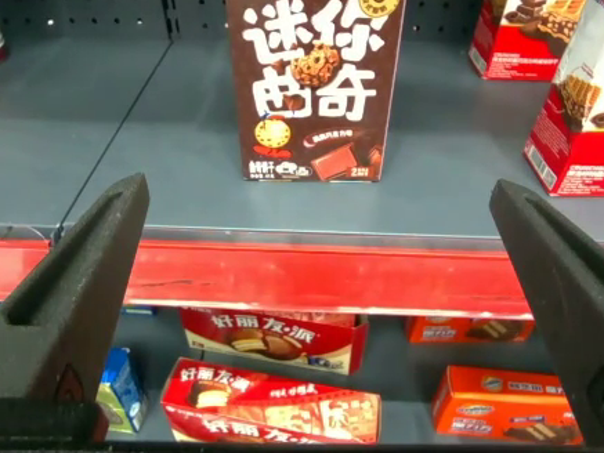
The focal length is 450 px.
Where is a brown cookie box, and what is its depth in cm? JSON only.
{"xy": [314, 66], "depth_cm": 21.8}
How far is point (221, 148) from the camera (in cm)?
30.6
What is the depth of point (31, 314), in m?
0.077
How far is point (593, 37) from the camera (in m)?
0.210
